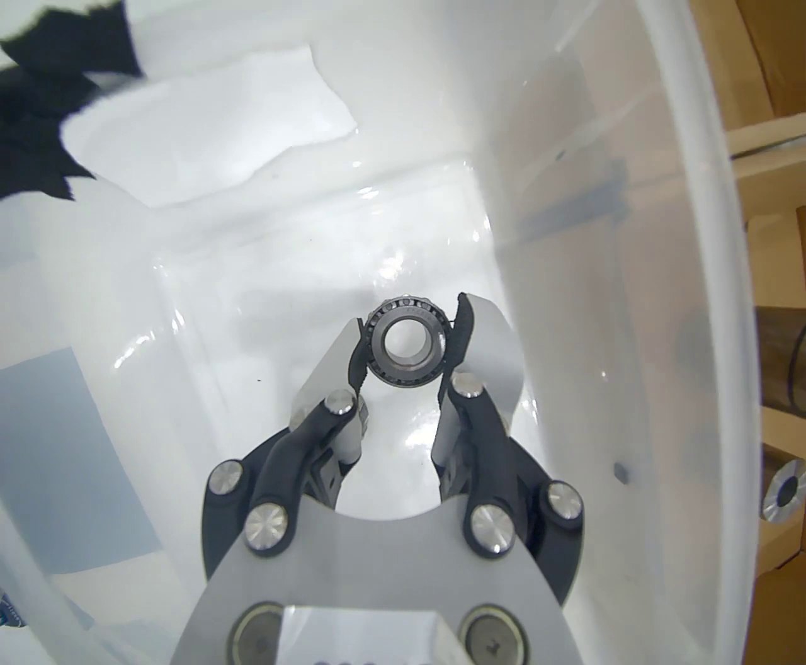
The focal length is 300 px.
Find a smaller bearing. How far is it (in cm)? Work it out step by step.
Position in the image: (420, 368)
Edges: (396, 385), (414, 296)
Apparent size = √((414 - 396)² + (385 - 296)²) = 91 px
Physical size ≈ 3.5 cm
Depth = focal length × physical size / apparent size = 300 × 3.5 / 91 = 11.5 cm
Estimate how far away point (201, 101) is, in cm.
6.8
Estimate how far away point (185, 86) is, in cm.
6.2
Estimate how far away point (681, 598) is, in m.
0.098
